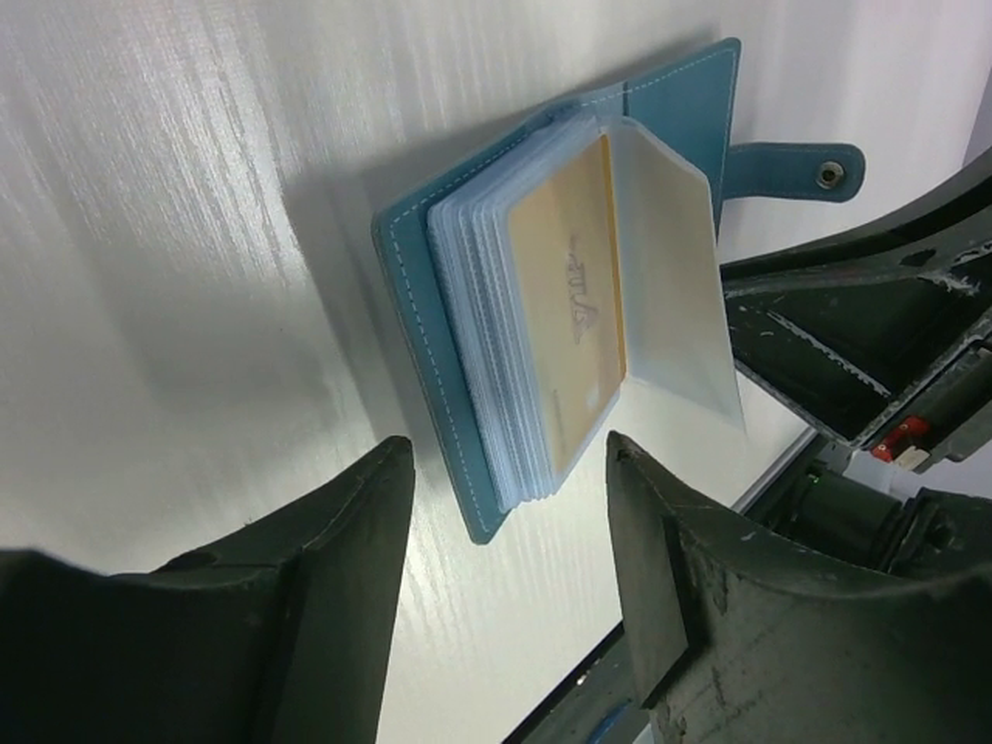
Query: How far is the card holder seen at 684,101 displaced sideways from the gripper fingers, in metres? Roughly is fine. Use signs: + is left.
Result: -0.06
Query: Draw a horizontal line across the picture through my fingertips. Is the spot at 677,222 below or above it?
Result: above
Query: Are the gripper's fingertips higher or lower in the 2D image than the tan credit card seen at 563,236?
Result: lower
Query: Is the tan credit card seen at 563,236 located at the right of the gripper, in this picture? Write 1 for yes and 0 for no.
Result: 1
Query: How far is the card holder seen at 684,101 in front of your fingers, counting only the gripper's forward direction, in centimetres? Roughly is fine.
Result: 11
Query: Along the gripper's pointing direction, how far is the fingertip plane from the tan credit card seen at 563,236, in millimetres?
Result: 47
